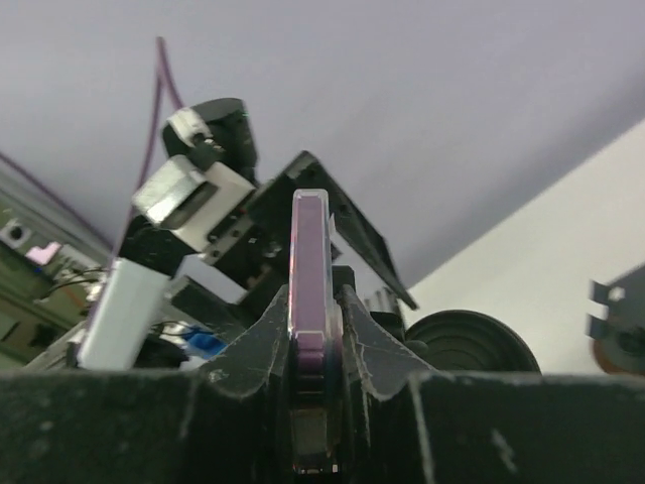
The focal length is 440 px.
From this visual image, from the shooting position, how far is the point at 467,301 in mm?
695

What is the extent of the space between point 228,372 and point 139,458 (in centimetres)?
4.6

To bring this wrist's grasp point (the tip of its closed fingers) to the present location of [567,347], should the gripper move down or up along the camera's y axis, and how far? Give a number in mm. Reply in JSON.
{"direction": "down", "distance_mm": 112}

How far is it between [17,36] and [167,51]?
0.662ft

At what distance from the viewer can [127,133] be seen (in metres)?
0.678

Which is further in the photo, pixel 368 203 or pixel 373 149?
pixel 368 203

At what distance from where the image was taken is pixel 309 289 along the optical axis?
0.357ft

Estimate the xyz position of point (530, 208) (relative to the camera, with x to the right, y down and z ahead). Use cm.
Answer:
(34.6, -5.6, 72.1)

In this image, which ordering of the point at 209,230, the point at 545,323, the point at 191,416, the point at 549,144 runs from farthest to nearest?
the point at 549,144 > the point at 545,323 > the point at 209,230 > the point at 191,416

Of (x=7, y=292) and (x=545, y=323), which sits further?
(x=7, y=292)

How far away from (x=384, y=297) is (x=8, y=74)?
2.337 ft

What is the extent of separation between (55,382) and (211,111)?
1.080 feet

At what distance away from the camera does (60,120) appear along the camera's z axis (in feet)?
2.168

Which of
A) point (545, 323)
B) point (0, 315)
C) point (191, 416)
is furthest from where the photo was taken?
point (0, 315)

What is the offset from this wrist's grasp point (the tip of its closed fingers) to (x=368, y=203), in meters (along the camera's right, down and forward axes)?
(0.083, -0.086, 0.622)

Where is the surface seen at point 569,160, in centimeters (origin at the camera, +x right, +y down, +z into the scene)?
(42.6, -14.0, 74.6)

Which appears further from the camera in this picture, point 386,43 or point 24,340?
point 24,340

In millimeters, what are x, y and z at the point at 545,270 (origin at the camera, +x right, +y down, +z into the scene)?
(321, 41, 624)

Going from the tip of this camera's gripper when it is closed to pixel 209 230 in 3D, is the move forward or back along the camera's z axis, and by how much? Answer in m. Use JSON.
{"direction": "forward", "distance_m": 0.153}

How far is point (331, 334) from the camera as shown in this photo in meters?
0.102

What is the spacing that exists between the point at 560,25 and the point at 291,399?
0.729 m

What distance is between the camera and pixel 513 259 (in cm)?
67.9

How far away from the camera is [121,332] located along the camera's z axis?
44.8cm

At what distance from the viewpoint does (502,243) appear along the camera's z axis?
28.24 inches

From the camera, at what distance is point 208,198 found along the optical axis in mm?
288

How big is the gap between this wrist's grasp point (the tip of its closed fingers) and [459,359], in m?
0.217

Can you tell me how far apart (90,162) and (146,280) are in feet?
1.284
